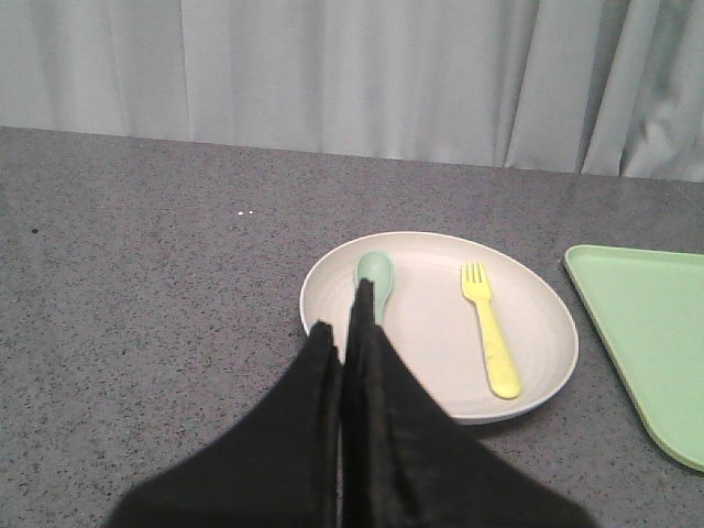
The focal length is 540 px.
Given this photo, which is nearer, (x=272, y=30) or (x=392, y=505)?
(x=392, y=505)

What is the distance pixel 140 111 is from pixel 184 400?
48.5 centimetres

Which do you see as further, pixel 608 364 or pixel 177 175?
pixel 177 175

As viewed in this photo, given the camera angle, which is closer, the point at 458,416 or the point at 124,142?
the point at 458,416

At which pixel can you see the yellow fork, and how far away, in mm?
[490,329], 459 mm

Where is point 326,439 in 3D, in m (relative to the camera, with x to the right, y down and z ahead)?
(-0.004, 0.029, 0.078)

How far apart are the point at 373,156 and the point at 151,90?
0.311 m

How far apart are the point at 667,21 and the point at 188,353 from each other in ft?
2.241

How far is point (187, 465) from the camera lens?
6.3cm

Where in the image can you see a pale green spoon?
[376, 275]

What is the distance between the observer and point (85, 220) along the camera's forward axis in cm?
57.3

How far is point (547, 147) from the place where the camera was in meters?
0.753

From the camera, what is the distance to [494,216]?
649 mm

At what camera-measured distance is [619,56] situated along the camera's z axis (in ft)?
2.251

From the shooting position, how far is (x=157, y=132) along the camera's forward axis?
2.472 feet

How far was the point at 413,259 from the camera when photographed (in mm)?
538

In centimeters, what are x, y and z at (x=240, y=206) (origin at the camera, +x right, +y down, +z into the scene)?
(-13.0, -3.8, 62.2)

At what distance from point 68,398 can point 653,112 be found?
756 mm

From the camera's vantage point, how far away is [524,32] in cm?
67.9
